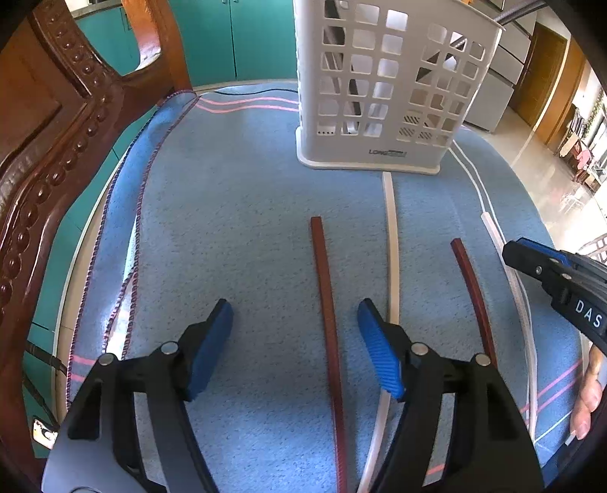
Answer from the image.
From the lens, the surface at (x=103, y=317) is about eleven centimetres away.
The depth of the surface at (x=302, y=325) exceeds that of the surface at (x=404, y=385) by six centimetres.
Looking through the camera, the surface at (x=110, y=321) is about ten centimetres away.
The estimated distance from the surface at (x=338, y=164) to the surface at (x=110, y=321) is twenty centimetres.
